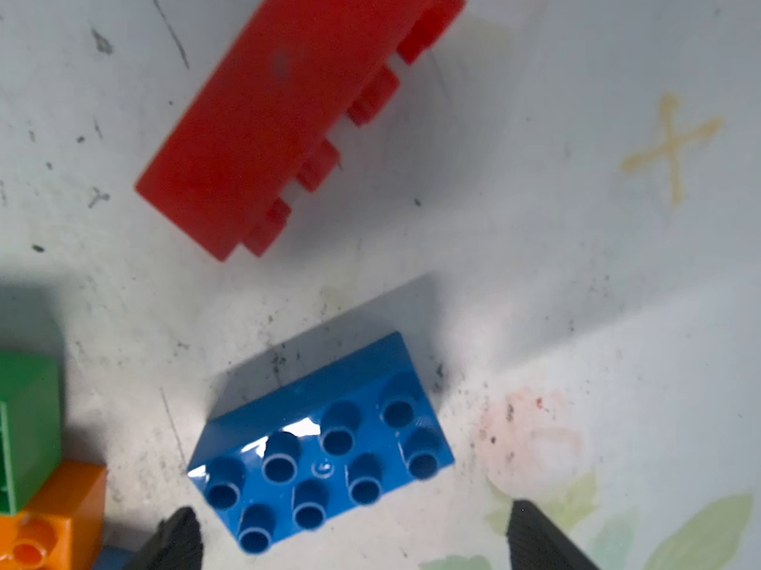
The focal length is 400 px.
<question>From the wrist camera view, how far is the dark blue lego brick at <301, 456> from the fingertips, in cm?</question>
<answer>1.8 cm</answer>
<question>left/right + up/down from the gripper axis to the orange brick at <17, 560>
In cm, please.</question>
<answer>left: 8.4 cm; down: 1.5 cm</answer>
